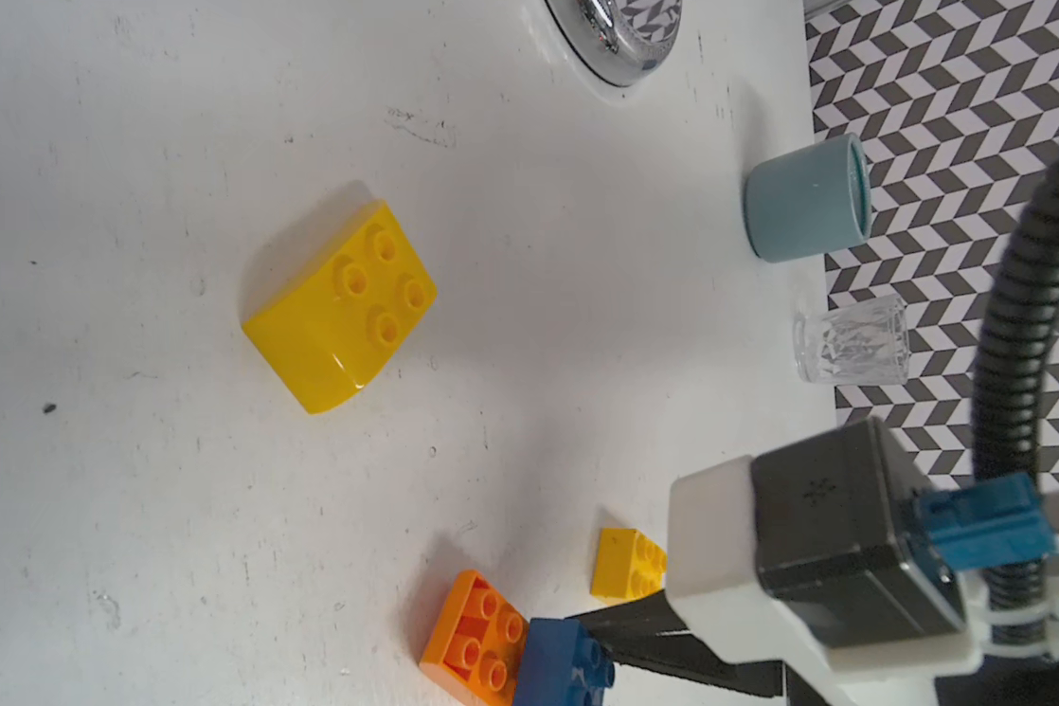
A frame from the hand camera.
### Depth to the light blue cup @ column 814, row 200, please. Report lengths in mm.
457

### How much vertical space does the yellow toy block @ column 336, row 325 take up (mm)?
22

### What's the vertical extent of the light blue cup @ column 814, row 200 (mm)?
72

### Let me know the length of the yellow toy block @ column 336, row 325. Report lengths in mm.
58

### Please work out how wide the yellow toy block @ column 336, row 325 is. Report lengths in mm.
34

